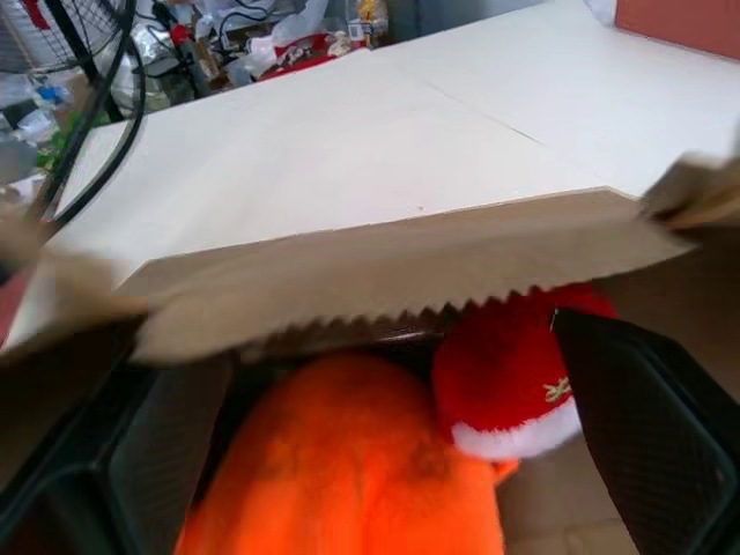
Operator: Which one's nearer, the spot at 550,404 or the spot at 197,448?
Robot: The spot at 197,448.
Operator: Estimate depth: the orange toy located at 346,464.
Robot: Maybe 126 mm.
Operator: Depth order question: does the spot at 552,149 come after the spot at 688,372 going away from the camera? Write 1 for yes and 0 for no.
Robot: 1
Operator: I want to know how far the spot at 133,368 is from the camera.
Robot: Around 68 mm.
